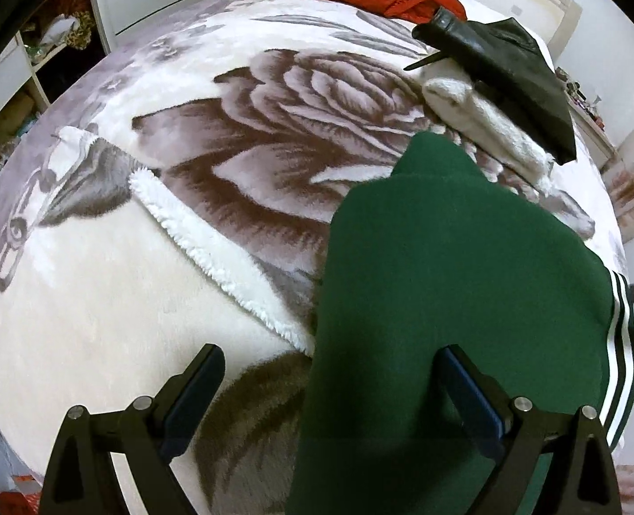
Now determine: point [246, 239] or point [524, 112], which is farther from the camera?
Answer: point [524, 112]
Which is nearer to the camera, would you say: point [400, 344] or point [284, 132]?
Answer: point [400, 344]
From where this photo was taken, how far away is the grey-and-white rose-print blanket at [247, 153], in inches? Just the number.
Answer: 9.7
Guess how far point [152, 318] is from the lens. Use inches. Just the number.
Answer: 7.0
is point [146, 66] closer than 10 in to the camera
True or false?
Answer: False
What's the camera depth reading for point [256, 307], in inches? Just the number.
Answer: 7.0
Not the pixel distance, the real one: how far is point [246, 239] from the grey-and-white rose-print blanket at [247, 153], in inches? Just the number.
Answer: 3.7
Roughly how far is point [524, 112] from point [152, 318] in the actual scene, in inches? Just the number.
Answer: 18.6
